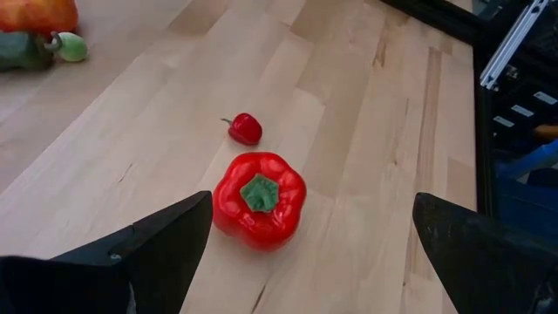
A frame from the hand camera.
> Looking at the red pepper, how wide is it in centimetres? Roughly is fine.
~7 cm
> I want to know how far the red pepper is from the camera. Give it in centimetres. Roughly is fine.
~21 cm
